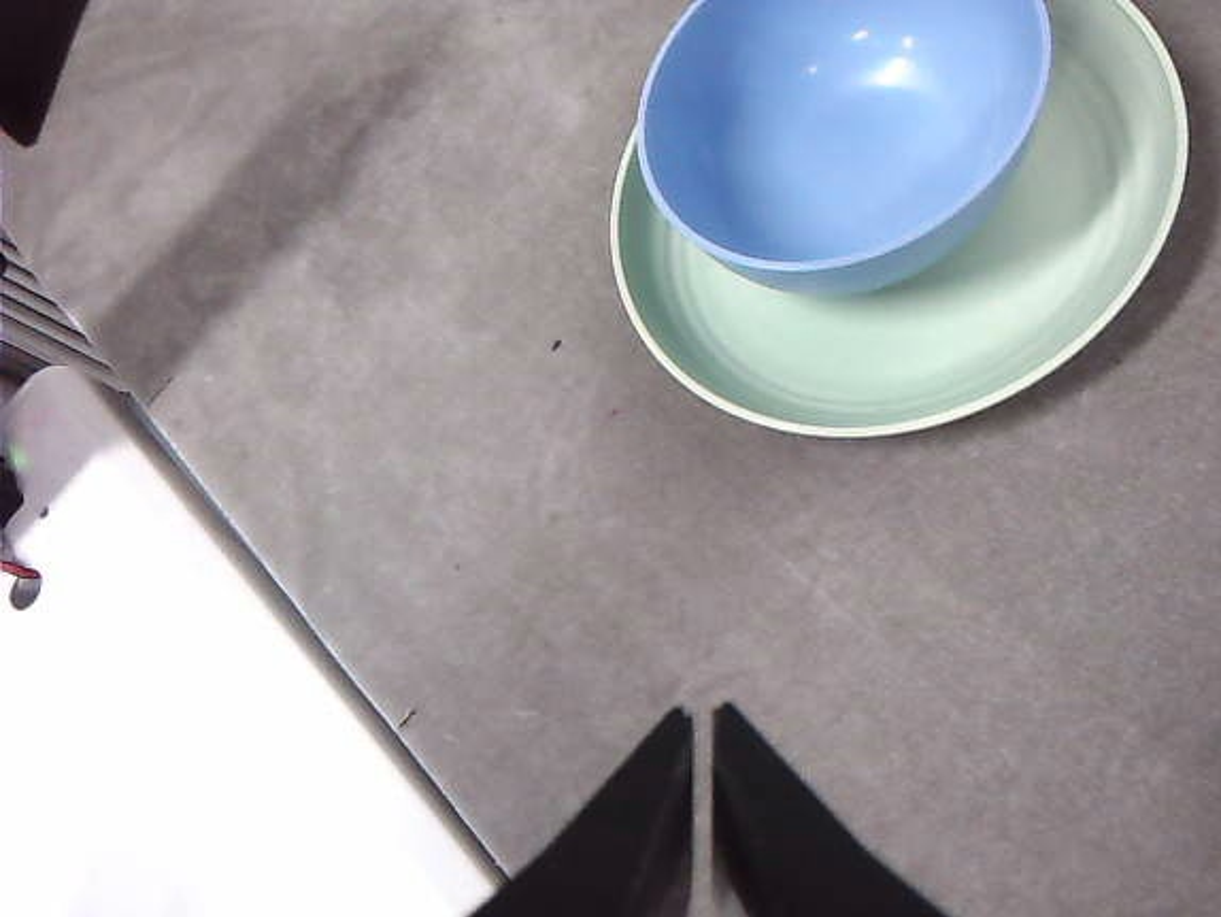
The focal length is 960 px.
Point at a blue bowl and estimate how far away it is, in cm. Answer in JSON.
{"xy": [830, 143], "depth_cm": 37.0}
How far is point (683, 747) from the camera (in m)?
0.110
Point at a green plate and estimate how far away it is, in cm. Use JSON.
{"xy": [943, 345], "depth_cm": 33.4}
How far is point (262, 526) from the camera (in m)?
0.416
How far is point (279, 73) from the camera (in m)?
0.503
